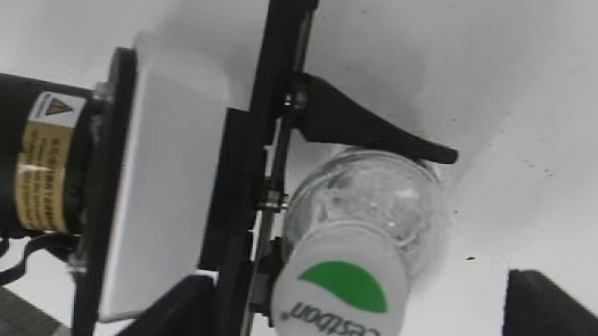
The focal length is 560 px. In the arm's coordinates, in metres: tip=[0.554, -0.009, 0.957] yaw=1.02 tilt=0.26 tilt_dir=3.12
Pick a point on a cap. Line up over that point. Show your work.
Cap: at (338, 314)
Where the gripper would land: (361, 315)
Offset right in the image: about -0.005 m
Offset up in the image: about 0.000 m
Image right, in the arm's axes = (cos(yaw), sin(yaw)) = (cos(1.02), sin(1.02)) = (0.523, 0.852)
Image up, in the arm's axes = (-sin(yaw), cos(yaw)) = (-0.852, 0.523)
Move = offset right * image right + offset up * image up = -0.005 * (0.523, 0.852) + 0.000 * (-0.852, 0.523) = (-0.003, -0.004) m
New position = tip + move = (0.554, -0.009) + (-0.003, -0.004) = (0.551, -0.013) m
Distance to move = sqrt((-0.003)^2 + (-0.004)^2) = 0.005 m
Lined up before moving (within 0.02 m)? 0.005 < 0.02, so yes
